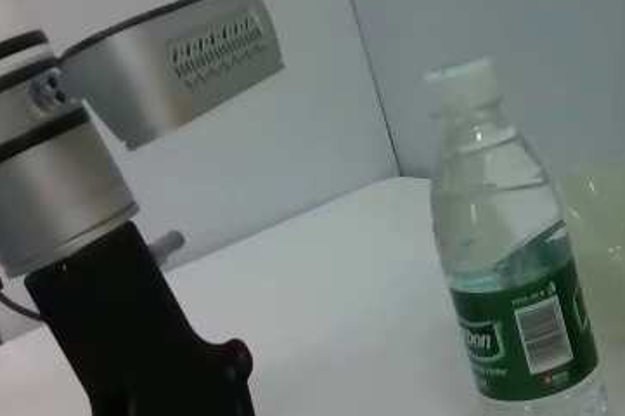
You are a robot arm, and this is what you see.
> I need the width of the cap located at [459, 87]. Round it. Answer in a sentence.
I'd say 2 cm.
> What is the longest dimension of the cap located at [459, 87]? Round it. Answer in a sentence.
I'd say 3 cm.
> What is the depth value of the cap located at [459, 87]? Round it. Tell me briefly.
Somewhere near 45 cm.
